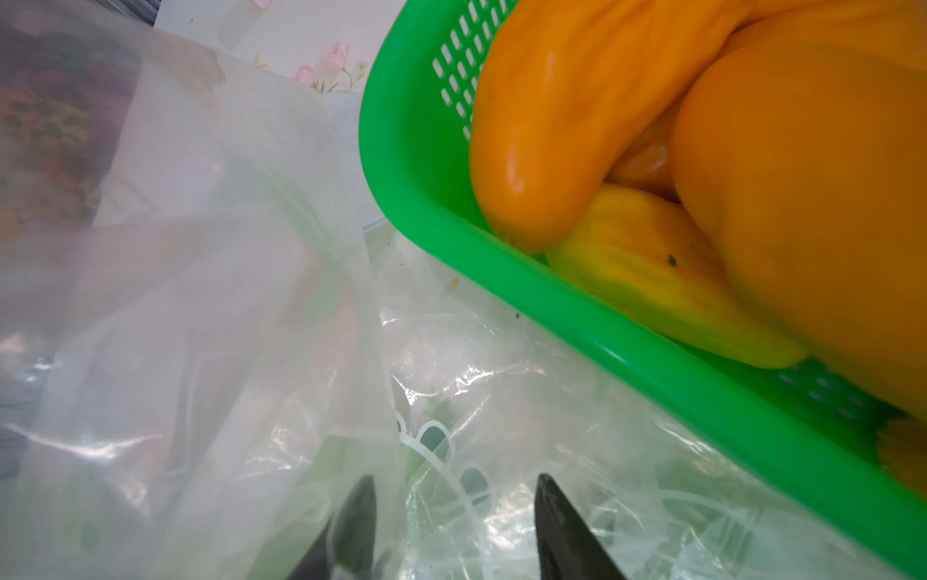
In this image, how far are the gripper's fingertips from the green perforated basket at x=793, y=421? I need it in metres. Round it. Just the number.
0.09
